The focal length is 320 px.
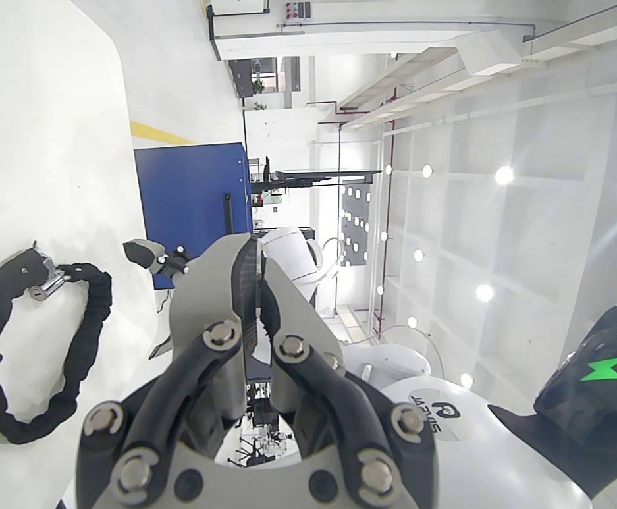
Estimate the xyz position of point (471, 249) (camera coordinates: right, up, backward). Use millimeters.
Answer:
(2533, 69, -5279)

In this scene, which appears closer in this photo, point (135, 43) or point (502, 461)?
point (502, 461)

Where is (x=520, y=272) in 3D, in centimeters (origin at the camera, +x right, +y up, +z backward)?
(283.4, -24.1, -457.0)

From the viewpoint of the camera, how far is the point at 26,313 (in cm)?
27.4

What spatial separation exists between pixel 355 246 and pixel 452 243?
2185mm

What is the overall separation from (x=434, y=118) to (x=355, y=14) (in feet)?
7.98

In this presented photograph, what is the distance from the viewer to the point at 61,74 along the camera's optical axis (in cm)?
35.9

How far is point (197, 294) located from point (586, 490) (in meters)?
0.59

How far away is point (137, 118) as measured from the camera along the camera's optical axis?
6.895 feet

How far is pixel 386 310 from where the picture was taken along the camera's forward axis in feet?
24.23

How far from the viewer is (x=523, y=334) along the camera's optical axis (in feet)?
14.74

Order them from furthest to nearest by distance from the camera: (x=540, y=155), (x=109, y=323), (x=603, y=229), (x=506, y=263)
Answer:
(x=506, y=263) > (x=540, y=155) > (x=603, y=229) > (x=109, y=323)

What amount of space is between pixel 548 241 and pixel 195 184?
4734mm

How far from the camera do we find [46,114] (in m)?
0.33

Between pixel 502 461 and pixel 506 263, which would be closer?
pixel 502 461

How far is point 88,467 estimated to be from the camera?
0.06 metres

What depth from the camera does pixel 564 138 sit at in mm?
4067

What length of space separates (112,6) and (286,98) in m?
5.63

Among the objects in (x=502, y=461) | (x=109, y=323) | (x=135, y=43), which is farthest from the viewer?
(x=135, y=43)

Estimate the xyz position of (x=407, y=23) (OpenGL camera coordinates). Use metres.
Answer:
(1.366, 3.172, -4.493)

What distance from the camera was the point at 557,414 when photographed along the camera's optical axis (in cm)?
46.4

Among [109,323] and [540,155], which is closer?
[109,323]

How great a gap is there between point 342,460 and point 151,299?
26.63 inches
